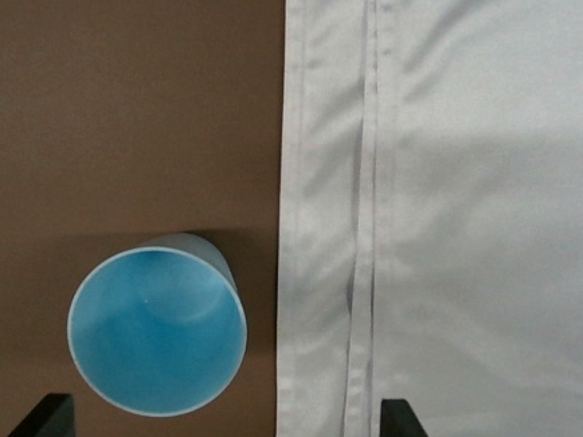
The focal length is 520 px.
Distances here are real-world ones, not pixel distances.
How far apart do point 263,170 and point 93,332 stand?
0.407ft

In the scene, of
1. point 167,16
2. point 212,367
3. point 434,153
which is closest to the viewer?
point 212,367

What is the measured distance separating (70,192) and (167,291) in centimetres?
7.8

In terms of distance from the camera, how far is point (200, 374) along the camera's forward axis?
0.823 ft

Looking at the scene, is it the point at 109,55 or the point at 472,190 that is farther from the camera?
the point at 472,190

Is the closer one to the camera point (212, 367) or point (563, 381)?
point (212, 367)

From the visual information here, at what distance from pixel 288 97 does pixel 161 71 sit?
2.75 inches

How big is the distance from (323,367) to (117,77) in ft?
0.67

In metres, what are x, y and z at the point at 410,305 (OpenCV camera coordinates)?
(0.069, 0.051, 0.310)

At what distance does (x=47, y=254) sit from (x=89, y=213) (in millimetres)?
35

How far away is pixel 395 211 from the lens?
300 millimetres

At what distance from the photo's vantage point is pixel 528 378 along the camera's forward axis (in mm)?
325

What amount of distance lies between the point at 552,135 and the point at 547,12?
0.07 metres

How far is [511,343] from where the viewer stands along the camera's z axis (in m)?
0.32

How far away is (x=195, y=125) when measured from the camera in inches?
11.24

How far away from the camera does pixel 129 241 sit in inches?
11.54

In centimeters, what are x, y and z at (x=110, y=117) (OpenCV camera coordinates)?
(-9.9, -5.5, 28.1)

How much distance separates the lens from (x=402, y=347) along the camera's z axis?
0.31m

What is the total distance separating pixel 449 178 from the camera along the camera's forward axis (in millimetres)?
300

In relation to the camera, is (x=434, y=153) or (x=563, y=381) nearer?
(x=434, y=153)

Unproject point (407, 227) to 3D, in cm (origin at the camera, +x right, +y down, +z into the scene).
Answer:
(6.6, 0.5, 30.3)

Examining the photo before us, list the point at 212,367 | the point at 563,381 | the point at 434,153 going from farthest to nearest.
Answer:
the point at 563,381 > the point at 434,153 > the point at 212,367

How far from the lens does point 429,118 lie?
0.29 metres
